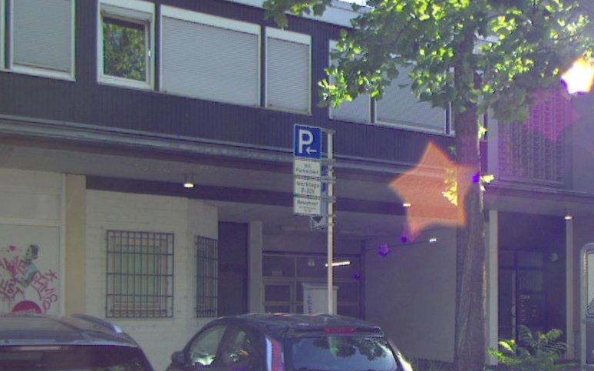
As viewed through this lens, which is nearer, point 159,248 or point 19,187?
point 19,187

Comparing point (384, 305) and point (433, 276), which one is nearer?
point (433, 276)

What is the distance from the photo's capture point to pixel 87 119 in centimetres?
1331

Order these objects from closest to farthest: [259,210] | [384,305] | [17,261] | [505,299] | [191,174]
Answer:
[17,261] < [191,174] < [259,210] < [505,299] < [384,305]

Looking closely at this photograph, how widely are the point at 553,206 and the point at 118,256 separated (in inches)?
392

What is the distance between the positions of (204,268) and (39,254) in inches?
128

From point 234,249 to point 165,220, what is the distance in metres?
3.77

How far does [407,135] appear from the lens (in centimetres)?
1655

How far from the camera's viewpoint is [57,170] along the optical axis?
42.6 feet

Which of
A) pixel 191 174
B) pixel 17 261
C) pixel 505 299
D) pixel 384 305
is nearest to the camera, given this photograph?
pixel 17 261

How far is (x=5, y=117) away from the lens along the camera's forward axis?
41.7ft

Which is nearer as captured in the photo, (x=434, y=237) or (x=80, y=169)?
(x=80, y=169)

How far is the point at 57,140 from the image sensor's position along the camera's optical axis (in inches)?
433

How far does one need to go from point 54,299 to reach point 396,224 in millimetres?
8940

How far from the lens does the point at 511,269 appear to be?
18.3 metres

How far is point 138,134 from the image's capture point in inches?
539

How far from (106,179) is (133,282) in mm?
1787

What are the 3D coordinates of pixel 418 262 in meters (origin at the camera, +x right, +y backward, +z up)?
(3.13, -19.33, -1.90)

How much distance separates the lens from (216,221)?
56.7ft

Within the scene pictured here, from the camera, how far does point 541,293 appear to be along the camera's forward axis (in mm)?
18643

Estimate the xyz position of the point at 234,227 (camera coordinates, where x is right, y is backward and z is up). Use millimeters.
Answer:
(-1428, -17436, -939)

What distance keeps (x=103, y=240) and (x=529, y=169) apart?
1034 cm

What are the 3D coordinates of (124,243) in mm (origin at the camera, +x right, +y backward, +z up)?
(-3036, -13477, -1007)
